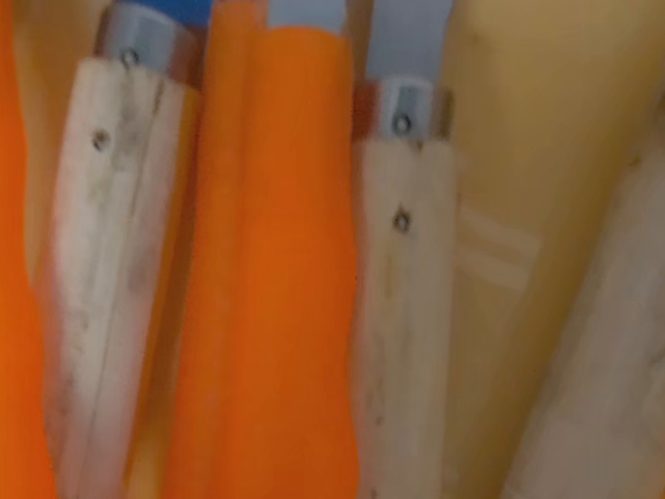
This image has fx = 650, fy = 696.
please estimate depth for point (336, 103)
A: 10.7 centimeters
B: 18.0 centimeters
C: 6.4 centimeters
D: 3.8 centimeters
A
How far away from the viewer does the orange handle located at (265, 427) sit?
A: 9.4 centimeters
B: 2.4 centimeters
C: 3.8 centimeters
D: 6.0 centimeters
A
Is point (17, 379) out past 20 centimeters from the camera?
A: No
B: Yes
A
Say the depth of point (536, 466).
A: 5.6 centimeters
B: 2.6 centimeters
C: 12.0 centimeters
D: 1.2 centimeters
C
What's the z-distance of point (561, 197) from the camera?
A: 127.8 centimeters
B: 13.0 centimeters
C: 59.7 centimeters
D: 27.8 centimeters
B
Given 25 centimeters, is point (489, 471) nearer the camera than that?
A: Yes
B: No
A
Could you estimate how far point (391, 52) is from the camera?
A: 11.9 centimeters
B: 22.3 centimeters
C: 6.3 centimeters
D: 42.0 centimeters
A
Depth estimate for point (540, 168), please.
A: 12.9 centimeters
B: 19.9 centimeters
A
